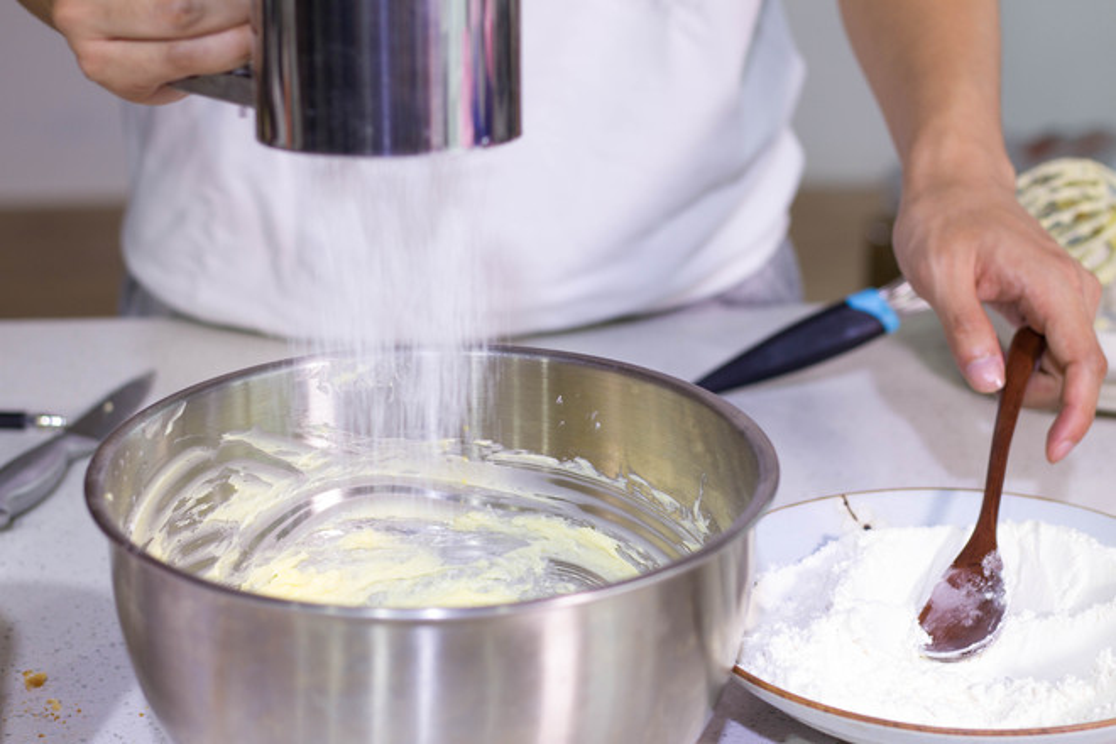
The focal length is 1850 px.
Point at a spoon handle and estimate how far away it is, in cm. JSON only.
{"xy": [1008, 418], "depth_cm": 76.9}
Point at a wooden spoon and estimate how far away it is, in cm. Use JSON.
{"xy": [979, 557], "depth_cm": 70.6}
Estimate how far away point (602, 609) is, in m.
0.55
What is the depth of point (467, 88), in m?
0.58
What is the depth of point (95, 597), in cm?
75.8
